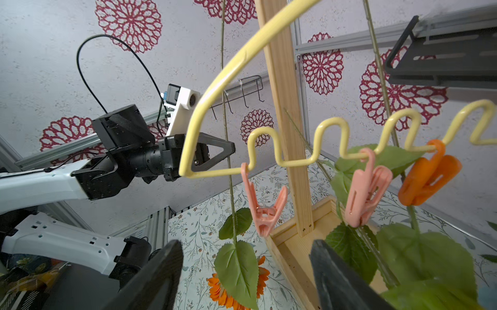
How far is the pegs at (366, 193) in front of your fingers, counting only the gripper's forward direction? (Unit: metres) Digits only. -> 0.052
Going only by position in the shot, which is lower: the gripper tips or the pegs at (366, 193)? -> the gripper tips
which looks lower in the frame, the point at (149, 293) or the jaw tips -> the point at (149, 293)
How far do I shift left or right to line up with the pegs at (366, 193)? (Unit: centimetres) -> 9.8 right
